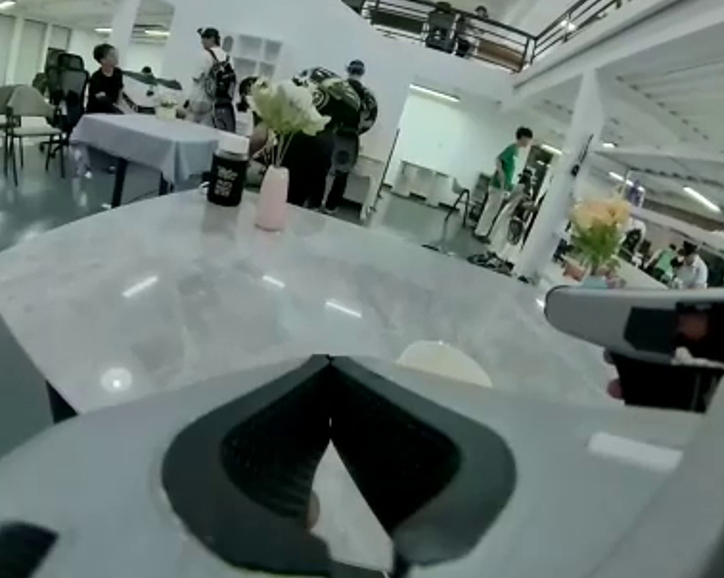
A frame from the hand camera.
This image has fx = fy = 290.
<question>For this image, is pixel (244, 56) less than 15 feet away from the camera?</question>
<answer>Yep</answer>
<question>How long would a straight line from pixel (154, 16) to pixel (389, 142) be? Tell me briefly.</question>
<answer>Approximately 14.6 feet.</answer>
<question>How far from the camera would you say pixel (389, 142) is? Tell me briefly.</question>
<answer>Depth: 11.0 feet.</answer>
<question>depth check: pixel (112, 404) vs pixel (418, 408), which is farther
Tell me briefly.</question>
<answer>Looks like pixel (112, 404).</answer>
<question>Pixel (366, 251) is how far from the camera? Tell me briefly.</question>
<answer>Somewhere near 2.0 feet.</answer>
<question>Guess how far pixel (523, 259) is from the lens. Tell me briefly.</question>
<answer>Around 9.4 feet.</answer>
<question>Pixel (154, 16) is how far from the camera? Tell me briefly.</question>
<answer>Close to 8.5 feet.</answer>
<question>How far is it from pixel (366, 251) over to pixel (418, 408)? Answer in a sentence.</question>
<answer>That's roughly 1.8 feet.</answer>
